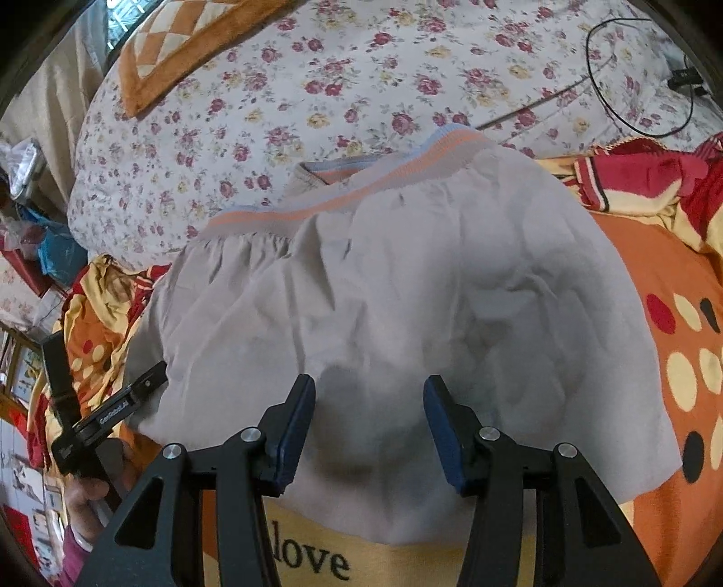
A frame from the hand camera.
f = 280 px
<question>How far is pixel (x=509, y=306) from where the picture was taken? (Unit: cm) Roughly is fine. Number only.</question>
<answer>12</answer>
<question>What's the range from the camera to pixel (x=565, y=420)? (Unit: cm) Roughly is fine. Number only.</question>
<answer>9</answer>
<question>What's the depth to pixel (x=412, y=134)? (Unit: cm) Roughly is fine. Number only.</question>
<answer>28</answer>
